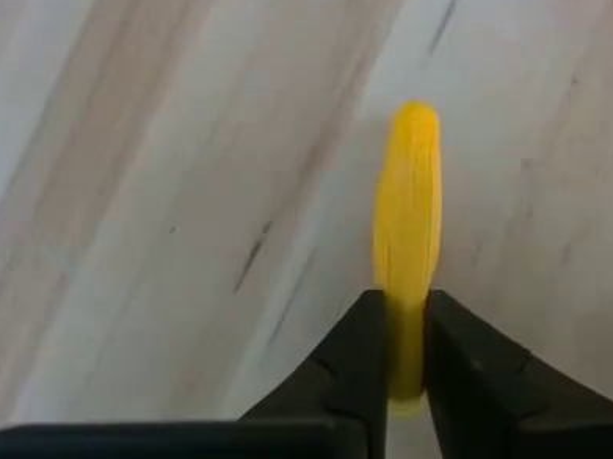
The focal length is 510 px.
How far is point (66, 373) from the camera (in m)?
0.12
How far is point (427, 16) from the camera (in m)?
0.12
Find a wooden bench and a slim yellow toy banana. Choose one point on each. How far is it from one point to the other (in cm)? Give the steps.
Wooden bench: at (105, 180), depth ≈ 12.2 cm
Slim yellow toy banana: at (413, 204), depth ≈ 10.3 cm
Gap in the image plane ≈ 7.2 cm
Depth gap = 12.2 - 10.3 = 1.9 cm
Distance = sqrt(gap in the image plane^2 + depth gap^2) = sqrt(7.2^2 + 1.9^2) = 7.4 cm
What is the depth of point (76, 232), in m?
0.12
